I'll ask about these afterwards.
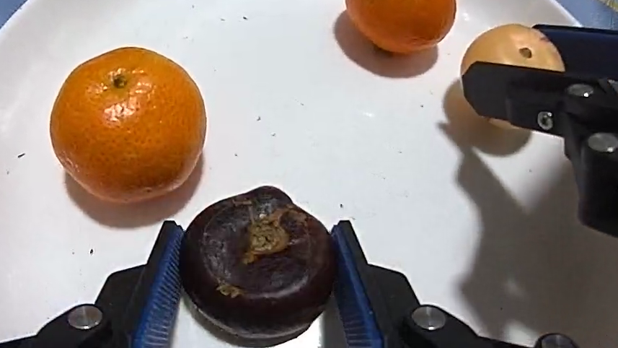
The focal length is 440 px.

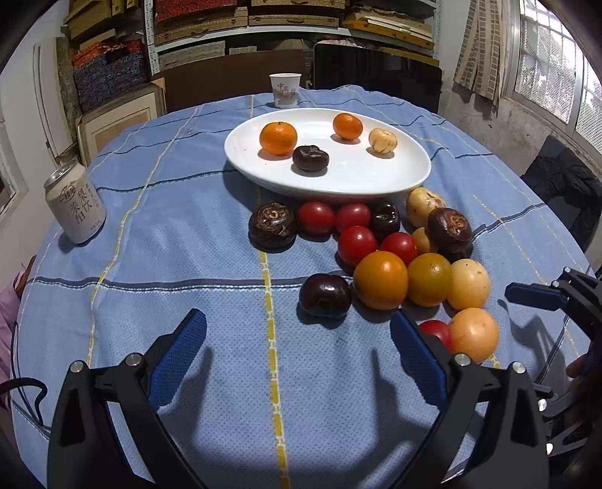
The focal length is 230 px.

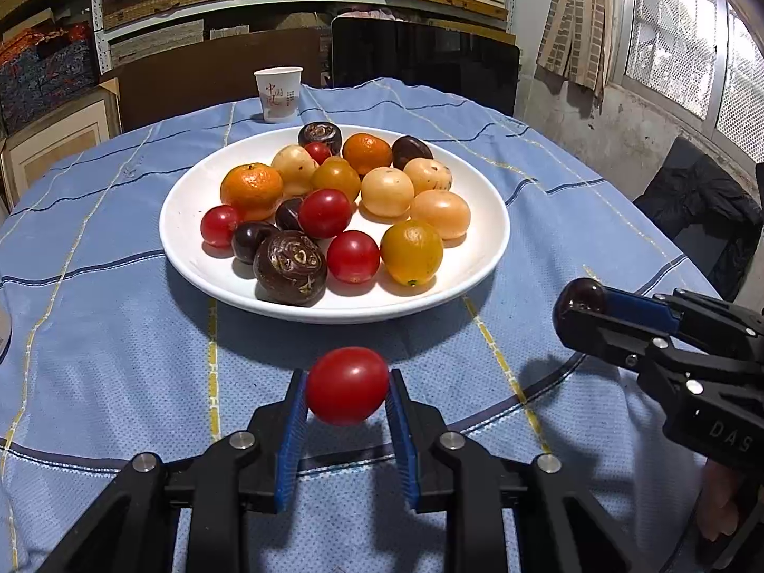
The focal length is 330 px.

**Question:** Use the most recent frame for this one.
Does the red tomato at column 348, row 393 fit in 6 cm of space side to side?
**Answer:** Yes

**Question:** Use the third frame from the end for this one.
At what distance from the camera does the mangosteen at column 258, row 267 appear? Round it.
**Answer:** From where the picture was taken, the mangosteen at column 258, row 267 is about 10 cm away.

